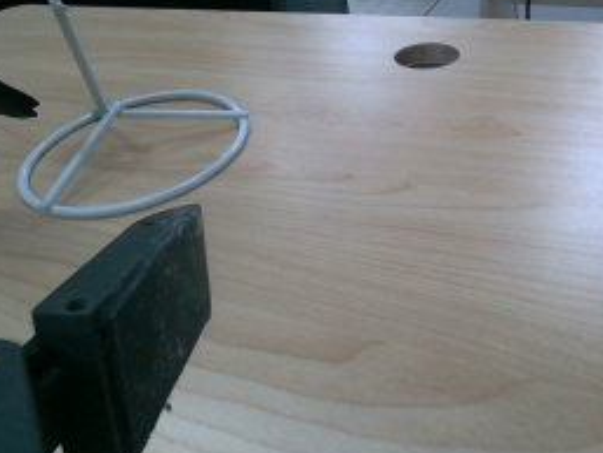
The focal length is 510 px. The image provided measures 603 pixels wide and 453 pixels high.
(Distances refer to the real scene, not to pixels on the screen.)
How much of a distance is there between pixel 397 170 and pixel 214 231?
0.099 metres

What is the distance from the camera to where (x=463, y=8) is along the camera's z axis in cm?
220.5

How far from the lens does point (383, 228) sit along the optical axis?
235mm

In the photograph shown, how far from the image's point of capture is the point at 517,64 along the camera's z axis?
13.40 inches

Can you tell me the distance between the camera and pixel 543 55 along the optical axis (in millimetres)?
345

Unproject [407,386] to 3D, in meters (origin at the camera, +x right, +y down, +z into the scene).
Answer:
(0.036, 0.055, 0.174)

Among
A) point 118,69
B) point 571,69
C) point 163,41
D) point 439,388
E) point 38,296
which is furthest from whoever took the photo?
point 163,41

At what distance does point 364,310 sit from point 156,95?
25.3 centimetres

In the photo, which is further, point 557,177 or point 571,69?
point 571,69

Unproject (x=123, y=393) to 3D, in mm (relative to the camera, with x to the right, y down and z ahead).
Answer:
(-23, 22, 71)

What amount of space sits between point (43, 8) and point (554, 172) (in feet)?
2.075

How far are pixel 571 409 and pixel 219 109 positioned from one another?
0.931ft

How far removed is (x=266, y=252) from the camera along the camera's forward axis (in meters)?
0.237

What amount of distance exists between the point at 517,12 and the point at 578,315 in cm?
138.1

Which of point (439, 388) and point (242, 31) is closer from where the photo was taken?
point (439, 388)

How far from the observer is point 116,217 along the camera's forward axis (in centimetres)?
27.6

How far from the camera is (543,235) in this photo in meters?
0.214

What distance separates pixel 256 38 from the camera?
452 mm

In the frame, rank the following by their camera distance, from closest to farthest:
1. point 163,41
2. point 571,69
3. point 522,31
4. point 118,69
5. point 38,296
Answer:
1. point 38,296
2. point 571,69
3. point 522,31
4. point 118,69
5. point 163,41

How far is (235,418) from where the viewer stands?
17.8 centimetres

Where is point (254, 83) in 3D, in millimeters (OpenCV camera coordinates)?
(-33, -106, 380)

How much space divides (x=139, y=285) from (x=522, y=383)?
0.459ft

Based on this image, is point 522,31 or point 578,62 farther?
point 522,31
